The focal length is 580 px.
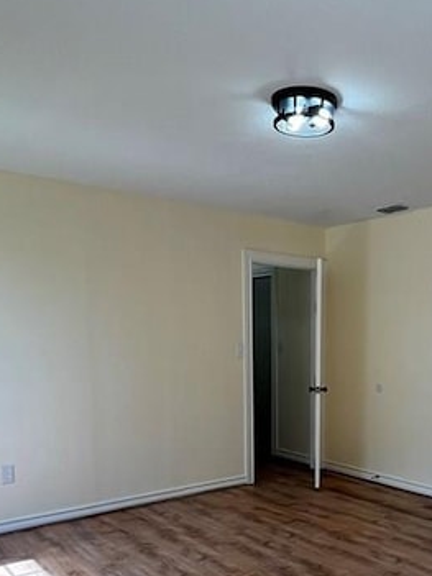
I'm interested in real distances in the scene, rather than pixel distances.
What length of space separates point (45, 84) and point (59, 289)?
177cm

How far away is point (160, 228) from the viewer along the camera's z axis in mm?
4885

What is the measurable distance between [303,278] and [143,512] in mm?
2846

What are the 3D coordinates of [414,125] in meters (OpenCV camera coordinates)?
(1.01, -0.78, 3.02)

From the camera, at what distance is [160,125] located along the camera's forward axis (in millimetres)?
3293

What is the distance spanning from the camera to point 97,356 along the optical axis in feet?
14.8

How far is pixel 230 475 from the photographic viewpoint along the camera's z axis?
5.03m

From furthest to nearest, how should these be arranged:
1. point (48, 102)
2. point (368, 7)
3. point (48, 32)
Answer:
point (48, 102), point (48, 32), point (368, 7)

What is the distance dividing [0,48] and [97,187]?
79.4 inches

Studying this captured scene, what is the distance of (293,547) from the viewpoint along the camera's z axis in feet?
11.3

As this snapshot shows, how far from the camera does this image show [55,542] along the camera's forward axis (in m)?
3.78

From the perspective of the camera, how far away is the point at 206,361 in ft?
16.4

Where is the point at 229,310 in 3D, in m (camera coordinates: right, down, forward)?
(0.14, 0.24, 5.13)

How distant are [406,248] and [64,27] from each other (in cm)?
341

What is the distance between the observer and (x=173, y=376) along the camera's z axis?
4828 mm

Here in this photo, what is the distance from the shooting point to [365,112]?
2.91 metres

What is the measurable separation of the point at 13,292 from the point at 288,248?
243cm

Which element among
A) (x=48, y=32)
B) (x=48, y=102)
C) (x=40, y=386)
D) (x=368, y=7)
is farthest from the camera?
(x=40, y=386)

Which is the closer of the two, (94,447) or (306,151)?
(306,151)

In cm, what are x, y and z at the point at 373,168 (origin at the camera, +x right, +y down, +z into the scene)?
(101, -71, 375)

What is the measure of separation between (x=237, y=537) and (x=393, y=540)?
107 cm

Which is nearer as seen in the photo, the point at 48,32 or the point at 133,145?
the point at 48,32
